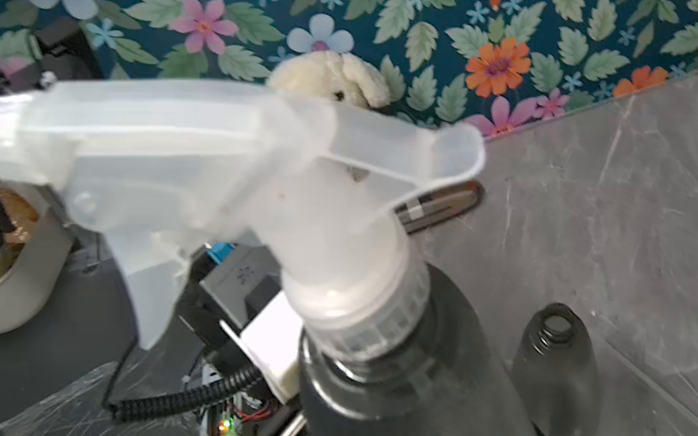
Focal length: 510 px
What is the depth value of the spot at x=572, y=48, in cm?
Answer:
73.6 cm.
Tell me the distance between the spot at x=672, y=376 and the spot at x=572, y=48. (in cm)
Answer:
46.2 cm.
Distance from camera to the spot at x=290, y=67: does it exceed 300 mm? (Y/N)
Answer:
Y.
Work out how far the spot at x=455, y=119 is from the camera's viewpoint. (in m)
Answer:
0.787 m.
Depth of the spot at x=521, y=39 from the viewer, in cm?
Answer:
71.3 cm.
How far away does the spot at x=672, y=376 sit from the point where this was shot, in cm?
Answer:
48.4 cm.
